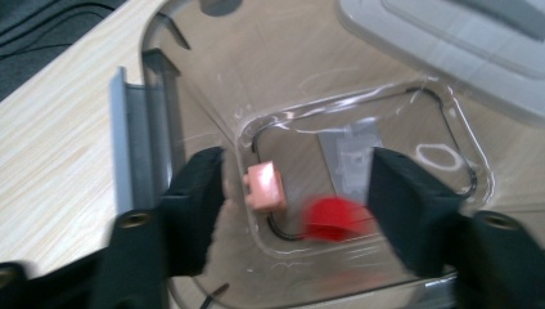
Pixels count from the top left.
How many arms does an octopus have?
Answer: Eight
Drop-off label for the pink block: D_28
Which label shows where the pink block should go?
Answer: D_28
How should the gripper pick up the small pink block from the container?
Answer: Grip it gently by opposite sides
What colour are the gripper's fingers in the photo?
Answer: Black or dark grey
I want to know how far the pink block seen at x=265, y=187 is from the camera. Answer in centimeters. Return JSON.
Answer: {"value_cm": 20.4}
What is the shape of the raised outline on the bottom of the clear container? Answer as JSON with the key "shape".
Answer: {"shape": "rounded rectangle"}
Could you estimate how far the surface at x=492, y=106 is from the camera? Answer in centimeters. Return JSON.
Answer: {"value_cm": 24.1}
